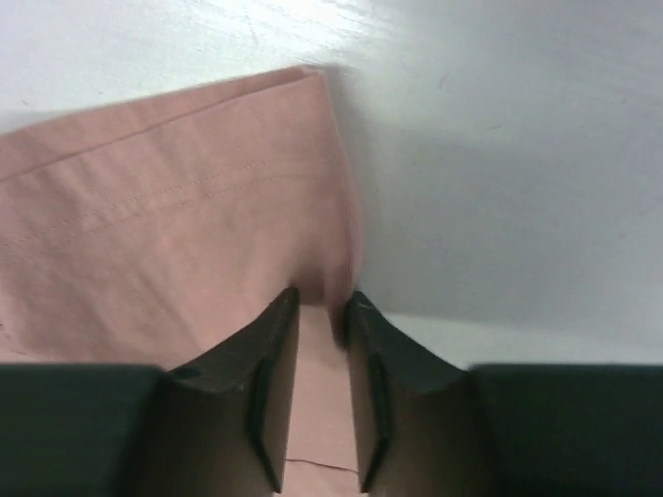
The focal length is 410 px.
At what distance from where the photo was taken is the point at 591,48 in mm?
96

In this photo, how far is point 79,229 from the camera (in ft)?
0.464

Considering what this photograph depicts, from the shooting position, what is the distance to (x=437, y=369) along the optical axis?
0.077m

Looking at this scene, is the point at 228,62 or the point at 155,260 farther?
the point at 155,260

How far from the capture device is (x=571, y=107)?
0.103 m

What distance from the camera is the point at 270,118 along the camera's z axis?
0.113 meters

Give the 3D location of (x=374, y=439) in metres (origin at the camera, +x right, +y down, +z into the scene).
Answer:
(0.008, 0.036, 0.076)

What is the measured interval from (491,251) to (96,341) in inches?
6.25

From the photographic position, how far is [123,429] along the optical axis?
3.2 centimetres

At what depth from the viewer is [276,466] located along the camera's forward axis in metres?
0.098

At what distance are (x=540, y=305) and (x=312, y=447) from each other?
5.13 inches

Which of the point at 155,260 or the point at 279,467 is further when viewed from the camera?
the point at 155,260

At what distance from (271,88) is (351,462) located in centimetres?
18.2

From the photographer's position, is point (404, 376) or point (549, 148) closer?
point (404, 376)

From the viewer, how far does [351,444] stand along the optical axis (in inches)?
7.79

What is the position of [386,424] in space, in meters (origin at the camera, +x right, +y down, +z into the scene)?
(0.009, 0.027, 0.061)

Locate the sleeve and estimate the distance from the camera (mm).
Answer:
(186,207), 132 mm

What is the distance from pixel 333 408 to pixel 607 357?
0.359 feet
